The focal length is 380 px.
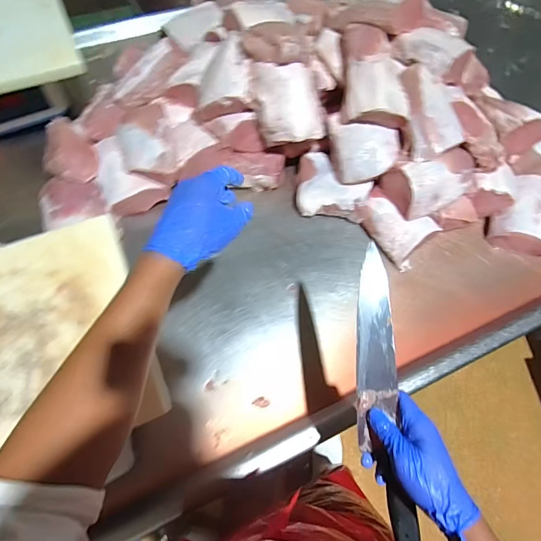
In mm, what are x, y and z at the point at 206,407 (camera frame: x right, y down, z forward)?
(-105, 224, 616)

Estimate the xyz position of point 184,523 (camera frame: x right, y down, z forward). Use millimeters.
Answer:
(-282, 832, 1238)

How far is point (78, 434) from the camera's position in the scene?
29.3cm

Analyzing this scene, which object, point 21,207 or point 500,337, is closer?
point 500,337

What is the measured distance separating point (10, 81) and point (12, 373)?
60.7cm

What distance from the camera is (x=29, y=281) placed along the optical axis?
51.7 centimetres

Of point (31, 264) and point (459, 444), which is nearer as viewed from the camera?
point (31, 264)

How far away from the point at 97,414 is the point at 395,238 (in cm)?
60.3

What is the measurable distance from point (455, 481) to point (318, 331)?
332mm

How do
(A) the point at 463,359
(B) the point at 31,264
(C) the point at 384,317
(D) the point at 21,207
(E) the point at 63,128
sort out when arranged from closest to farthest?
(C) the point at 384,317 < (B) the point at 31,264 < (A) the point at 463,359 < (E) the point at 63,128 < (D) the point at 21,207

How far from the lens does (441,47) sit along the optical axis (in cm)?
72.6

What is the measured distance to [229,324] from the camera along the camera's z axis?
0.677 m

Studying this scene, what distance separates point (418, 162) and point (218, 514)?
1.256m

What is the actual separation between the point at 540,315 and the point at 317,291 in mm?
408

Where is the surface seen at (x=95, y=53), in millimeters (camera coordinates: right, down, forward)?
(-476, -591, 1023)

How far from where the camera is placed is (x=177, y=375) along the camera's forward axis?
2.070ft

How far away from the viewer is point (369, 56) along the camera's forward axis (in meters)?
0.703

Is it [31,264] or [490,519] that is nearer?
[31,264]

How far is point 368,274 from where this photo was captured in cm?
45.9

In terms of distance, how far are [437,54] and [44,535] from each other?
2.929 ft

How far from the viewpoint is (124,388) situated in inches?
12.58

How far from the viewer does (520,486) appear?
4.396 ft

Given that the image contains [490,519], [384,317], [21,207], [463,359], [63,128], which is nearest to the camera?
[384,317]
